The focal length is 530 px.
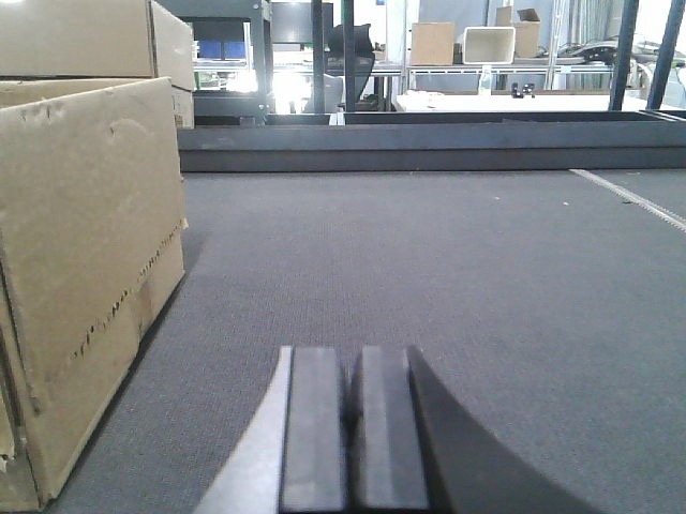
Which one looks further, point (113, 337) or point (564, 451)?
point (113, 337)

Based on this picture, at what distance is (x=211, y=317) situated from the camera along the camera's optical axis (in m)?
0.47

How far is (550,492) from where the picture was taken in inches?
2.68

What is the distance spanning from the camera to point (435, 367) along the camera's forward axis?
1.309 feet

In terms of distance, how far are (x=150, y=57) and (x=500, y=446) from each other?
0.99 metres

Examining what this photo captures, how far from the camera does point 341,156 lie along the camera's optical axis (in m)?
0.95

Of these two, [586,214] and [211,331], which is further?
[586,214]

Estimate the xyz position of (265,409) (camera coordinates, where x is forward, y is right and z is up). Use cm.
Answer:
(9.1, -1.3, -2.9)

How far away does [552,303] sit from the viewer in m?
0.49

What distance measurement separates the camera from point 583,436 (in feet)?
1.09

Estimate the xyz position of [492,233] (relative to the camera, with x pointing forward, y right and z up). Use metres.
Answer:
(0.664, 0.187, 0.007)

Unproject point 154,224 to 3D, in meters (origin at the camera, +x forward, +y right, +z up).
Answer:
(0.442, -0.156, 0.012)

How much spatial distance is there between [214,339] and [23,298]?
20.1 centimetres

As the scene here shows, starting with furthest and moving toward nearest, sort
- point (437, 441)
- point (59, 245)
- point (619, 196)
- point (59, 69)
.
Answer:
point (59, 69) > point (619, 196) > point (59, 245) > point (437, 441)

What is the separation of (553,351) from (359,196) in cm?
45.8

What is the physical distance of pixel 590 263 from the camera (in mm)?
574

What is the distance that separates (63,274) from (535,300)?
39.2 centimetres

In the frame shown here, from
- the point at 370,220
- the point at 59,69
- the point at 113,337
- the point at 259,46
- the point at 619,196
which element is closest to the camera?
the point at 113,337

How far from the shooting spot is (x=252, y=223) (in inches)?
28.12

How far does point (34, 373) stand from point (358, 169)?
752 mm

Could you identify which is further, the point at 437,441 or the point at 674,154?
the point at 674,154

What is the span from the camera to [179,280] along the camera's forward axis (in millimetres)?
538

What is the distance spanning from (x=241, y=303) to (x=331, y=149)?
50.8 cm
